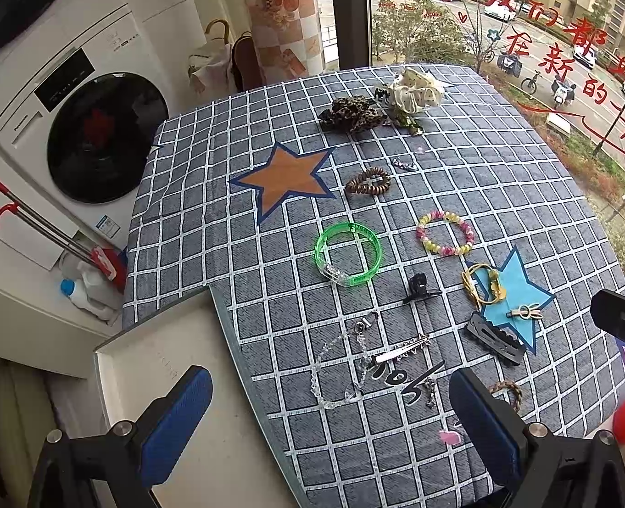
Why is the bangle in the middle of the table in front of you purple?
It isn't purple; it's green.

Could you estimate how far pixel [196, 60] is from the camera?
0.815 meters

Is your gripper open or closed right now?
It is open, with its jaws spread wide apart.

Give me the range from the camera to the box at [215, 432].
0.252 meters

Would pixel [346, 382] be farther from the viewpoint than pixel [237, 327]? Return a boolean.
false

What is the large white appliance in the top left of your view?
A front-loading washing machine

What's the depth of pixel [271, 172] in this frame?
0.411 meters

